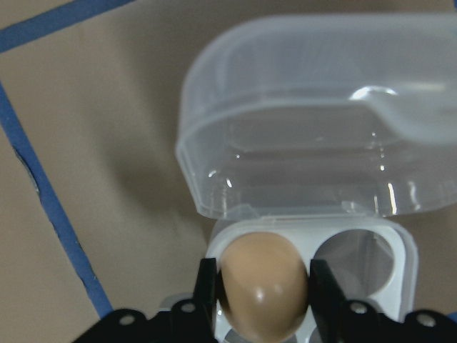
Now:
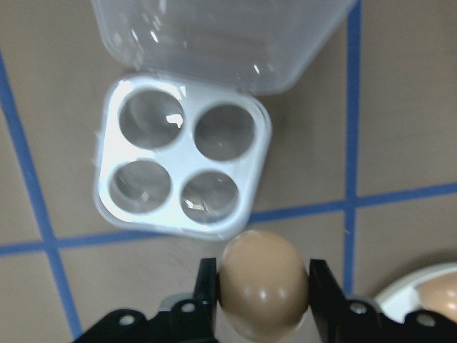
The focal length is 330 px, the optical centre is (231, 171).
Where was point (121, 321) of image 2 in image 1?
on the gripper
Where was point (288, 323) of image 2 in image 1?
moved
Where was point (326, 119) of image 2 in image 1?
out of view
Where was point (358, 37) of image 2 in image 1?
out of view
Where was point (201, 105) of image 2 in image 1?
[319, 241]
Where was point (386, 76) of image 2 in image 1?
out of view
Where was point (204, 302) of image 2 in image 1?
on the gripper
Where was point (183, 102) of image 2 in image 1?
[295, 243]
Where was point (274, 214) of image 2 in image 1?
hidden
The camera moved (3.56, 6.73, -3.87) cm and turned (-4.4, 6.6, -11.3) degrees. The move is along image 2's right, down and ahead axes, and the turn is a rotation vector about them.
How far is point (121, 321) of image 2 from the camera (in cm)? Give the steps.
In image 1: it moves with the camera, so can't triangulate
Estimated depth ≈ 10.2 cm
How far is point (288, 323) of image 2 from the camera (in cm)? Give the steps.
In image 1: it moved, so can't triangulate
Estimated depth ≈ 13.3 cm
